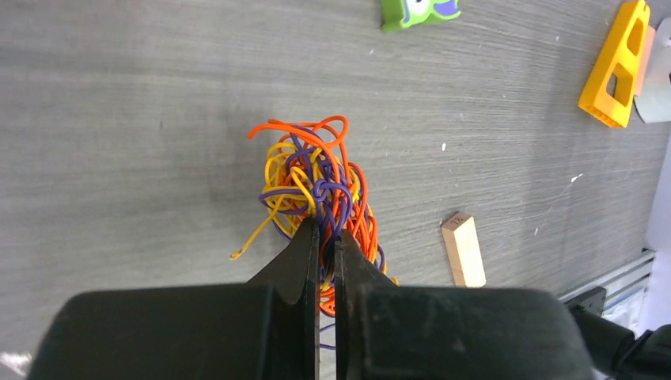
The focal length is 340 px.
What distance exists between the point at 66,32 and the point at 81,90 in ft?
0.07

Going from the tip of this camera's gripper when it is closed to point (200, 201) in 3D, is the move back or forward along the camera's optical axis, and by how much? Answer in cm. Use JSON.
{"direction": "forward", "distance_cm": 2.9}

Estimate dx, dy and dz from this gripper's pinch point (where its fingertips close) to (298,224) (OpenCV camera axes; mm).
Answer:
(-14, -3, 6)

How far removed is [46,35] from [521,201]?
14.70 inches

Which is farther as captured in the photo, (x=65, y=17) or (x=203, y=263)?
(x=203, y=263)

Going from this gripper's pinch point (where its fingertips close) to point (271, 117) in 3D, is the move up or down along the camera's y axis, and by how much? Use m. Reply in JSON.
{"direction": "up", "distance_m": 0.059}

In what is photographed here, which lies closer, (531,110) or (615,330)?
(531,110)

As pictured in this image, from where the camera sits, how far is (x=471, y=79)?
0.27 metres

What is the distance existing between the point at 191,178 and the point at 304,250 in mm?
96

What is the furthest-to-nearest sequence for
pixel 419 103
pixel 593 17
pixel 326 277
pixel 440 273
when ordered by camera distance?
pixel 593 17, pixel 440 273, pixel 419 103, pixel 326 277

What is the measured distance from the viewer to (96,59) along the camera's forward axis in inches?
5.68

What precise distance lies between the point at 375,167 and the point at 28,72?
0.18m

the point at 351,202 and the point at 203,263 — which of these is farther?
the point at 203,263

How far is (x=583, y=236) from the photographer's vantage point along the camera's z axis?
17.31 inches

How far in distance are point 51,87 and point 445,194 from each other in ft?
0.83

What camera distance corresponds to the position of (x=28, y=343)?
0.03 m

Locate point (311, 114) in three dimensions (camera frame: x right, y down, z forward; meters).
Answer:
(-0.014, -0.045, 0.202)

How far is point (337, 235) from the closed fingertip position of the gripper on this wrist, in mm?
18

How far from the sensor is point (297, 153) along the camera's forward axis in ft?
0.48

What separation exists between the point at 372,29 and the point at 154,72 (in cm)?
12.8

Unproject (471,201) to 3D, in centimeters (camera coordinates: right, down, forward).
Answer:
(12.0, 0.9, 29.9)

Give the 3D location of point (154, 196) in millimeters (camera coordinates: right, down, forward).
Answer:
(-89, 3, 167)

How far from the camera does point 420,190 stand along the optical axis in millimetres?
263

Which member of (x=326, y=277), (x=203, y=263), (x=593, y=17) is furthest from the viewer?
(x=593, y=17)

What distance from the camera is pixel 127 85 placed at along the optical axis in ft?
0.50

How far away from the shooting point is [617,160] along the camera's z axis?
1.465ft

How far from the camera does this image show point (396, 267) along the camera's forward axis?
0.27 m
